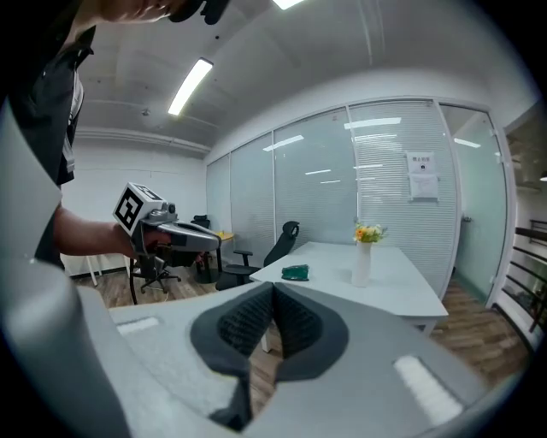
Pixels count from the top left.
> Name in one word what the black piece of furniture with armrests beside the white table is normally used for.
Sitting
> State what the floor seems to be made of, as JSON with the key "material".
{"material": "wood or wood-look planks"}
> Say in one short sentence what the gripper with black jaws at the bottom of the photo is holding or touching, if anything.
The gripper isn't holding anything.
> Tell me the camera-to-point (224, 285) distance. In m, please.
~1.09 m.
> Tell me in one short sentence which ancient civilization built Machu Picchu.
Machu Picchu was built by the Inca.
